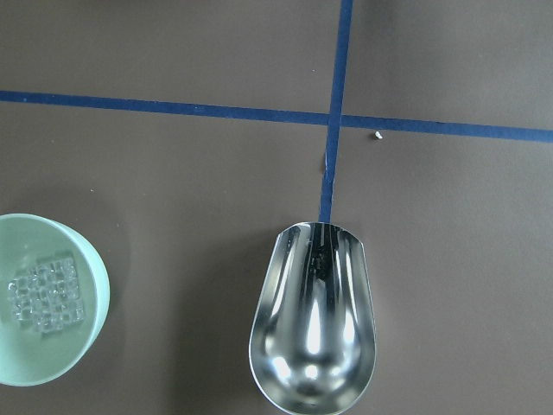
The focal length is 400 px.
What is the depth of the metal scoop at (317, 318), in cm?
32.2
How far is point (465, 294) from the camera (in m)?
0.336
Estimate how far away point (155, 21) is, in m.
0.362
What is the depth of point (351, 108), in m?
0.345
